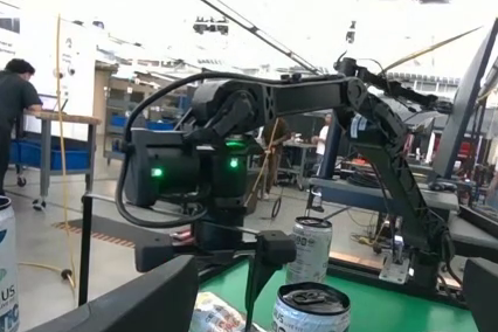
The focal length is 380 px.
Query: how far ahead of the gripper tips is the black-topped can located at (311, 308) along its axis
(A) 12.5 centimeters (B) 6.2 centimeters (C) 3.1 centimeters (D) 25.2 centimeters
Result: A
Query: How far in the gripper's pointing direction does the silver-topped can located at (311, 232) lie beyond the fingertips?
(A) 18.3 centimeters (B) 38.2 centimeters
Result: B
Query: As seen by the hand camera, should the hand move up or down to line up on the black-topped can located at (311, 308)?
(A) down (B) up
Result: A
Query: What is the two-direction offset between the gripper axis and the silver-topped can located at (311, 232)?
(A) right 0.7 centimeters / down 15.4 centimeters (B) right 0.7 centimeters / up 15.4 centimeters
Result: A
